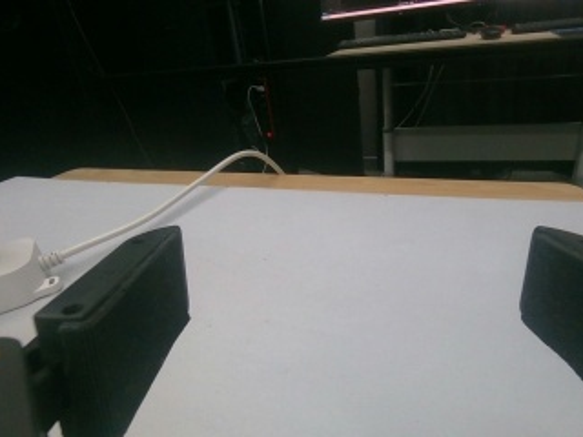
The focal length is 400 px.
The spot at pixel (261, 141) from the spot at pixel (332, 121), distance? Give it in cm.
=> 40
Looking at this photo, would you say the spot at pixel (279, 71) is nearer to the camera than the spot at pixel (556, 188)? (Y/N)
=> N
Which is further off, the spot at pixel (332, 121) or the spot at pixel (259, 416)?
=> spot at pixel (332, 121)
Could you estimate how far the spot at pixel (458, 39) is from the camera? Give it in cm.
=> 127
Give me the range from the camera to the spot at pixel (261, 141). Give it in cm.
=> 215
